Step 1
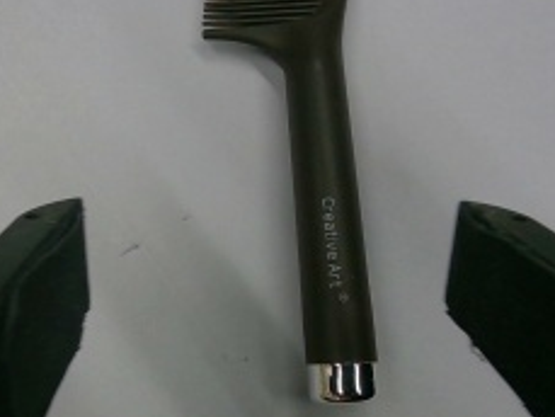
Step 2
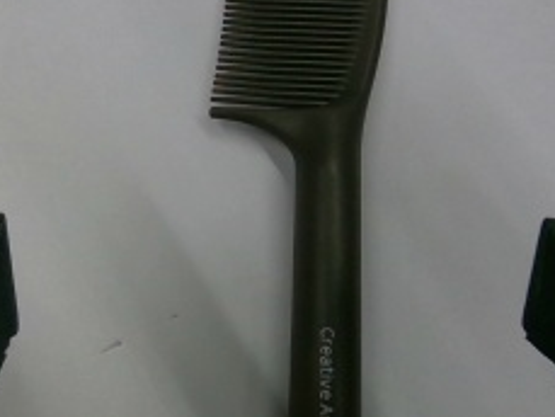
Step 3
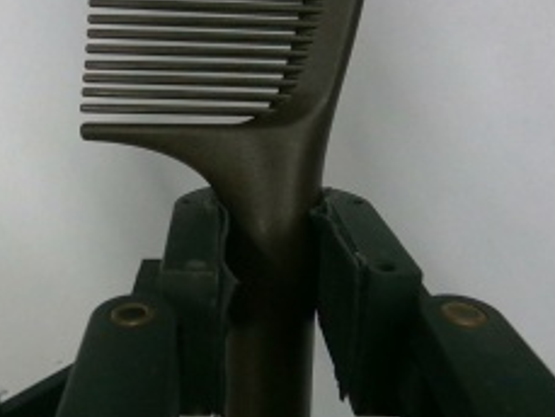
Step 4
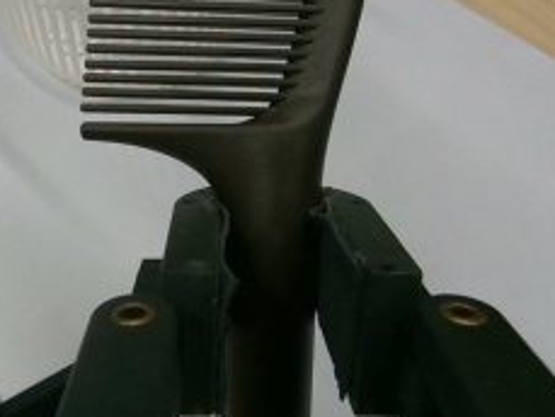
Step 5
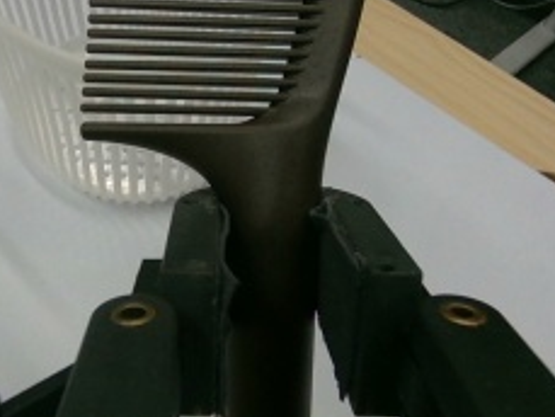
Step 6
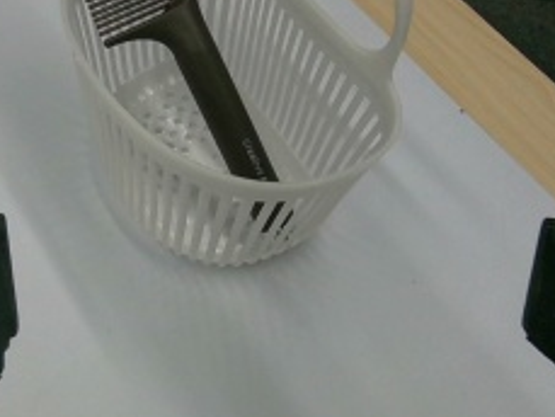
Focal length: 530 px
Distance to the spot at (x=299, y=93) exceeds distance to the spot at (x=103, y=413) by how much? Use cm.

3.8

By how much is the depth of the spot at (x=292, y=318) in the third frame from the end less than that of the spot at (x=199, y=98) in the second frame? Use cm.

6.8

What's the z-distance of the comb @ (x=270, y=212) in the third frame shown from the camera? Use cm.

9.0

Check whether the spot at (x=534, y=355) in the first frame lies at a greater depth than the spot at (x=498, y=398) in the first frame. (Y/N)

N

